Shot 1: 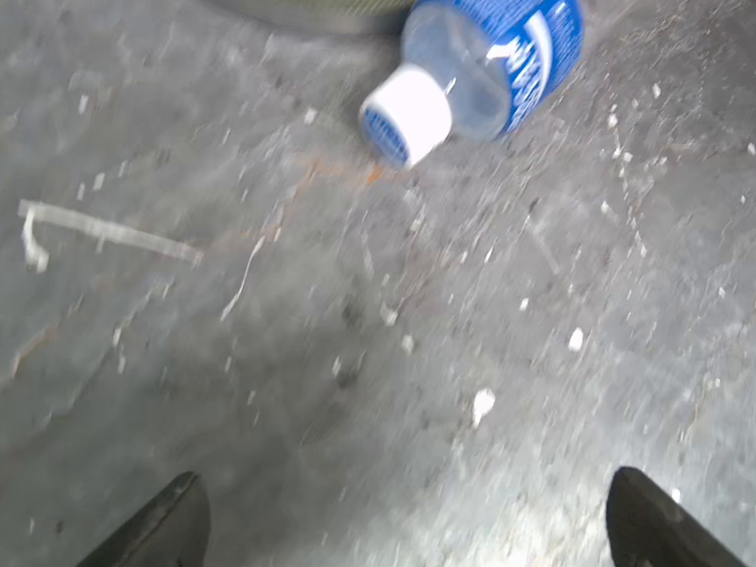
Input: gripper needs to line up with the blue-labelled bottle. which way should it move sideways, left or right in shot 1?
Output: Right
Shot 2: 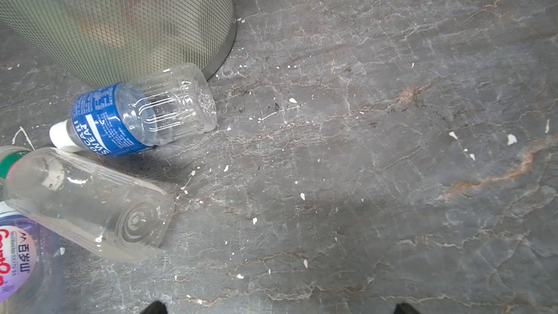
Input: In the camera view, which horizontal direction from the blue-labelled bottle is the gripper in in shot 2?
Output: Right
